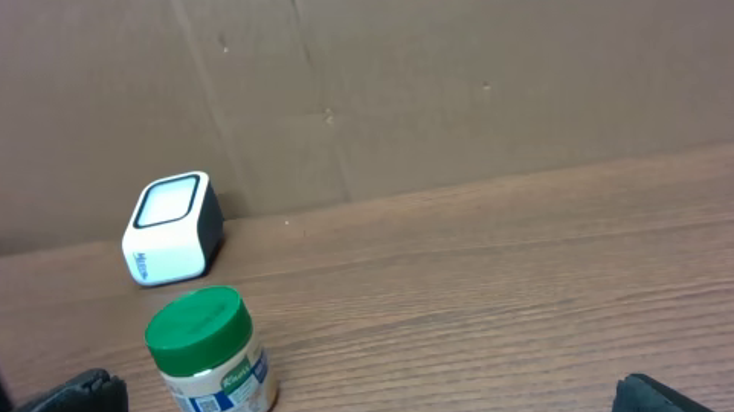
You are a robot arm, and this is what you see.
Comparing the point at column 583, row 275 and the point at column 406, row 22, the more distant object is the point at column 406, row 22.
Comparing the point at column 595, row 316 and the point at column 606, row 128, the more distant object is the point at column 606, row 128.
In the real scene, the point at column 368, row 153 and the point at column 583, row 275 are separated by 31.3 centimeters, point to point.
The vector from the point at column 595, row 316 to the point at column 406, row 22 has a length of 36.7 centimeters.
